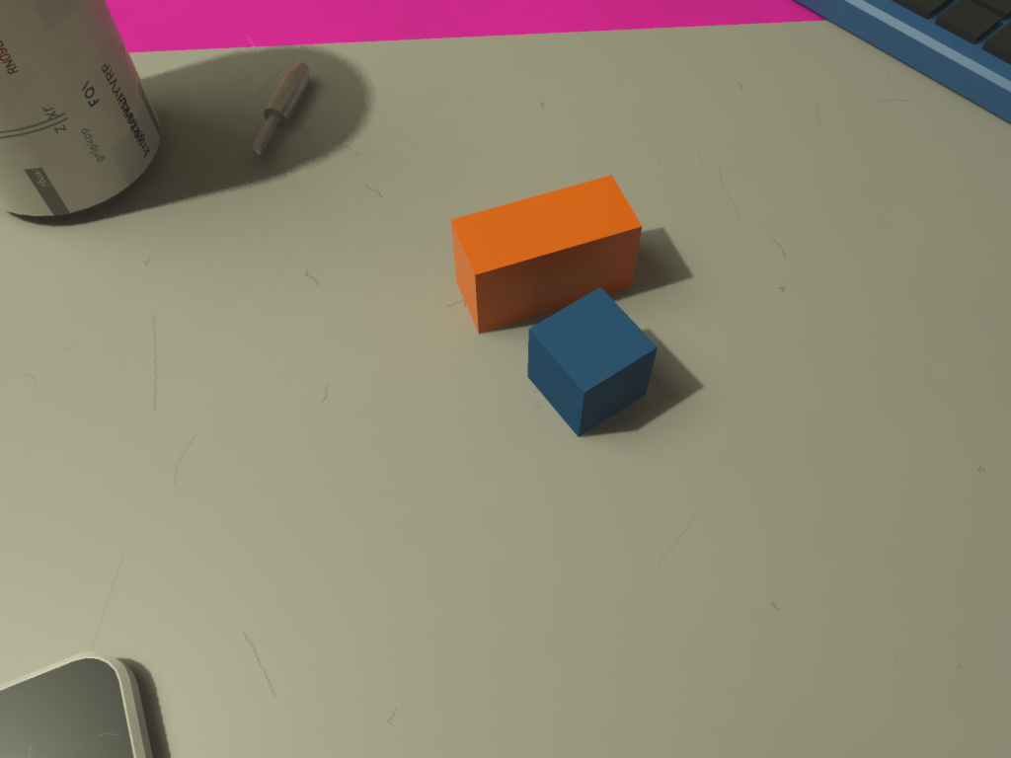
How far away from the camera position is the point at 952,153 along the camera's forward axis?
0.984 ft

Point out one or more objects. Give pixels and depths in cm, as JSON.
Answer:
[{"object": "block", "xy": [589, 360], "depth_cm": 22.8}]

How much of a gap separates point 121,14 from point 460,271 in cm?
19.5

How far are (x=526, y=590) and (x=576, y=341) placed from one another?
0.215 ft

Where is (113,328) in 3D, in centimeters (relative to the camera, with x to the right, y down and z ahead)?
(-11.8, -1.5, 26.5)

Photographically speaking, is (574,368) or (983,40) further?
(983,40)

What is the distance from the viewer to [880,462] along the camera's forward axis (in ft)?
0.784

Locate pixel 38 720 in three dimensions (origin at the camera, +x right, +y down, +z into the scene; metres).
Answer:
(-0.105, 0.077, 0.198)

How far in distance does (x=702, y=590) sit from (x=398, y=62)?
220 mm

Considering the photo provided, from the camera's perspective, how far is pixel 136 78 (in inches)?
11.11

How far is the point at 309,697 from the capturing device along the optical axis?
0.208 meters

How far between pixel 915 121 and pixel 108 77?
0.266 m

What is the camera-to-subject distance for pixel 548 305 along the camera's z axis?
263 mm

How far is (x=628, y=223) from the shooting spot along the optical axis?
24.8 centimetres

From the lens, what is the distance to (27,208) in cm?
27.8

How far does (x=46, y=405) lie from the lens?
0.251 meters

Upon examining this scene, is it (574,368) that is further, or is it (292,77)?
(292,77)

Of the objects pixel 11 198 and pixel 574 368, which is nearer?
pixel 574 368
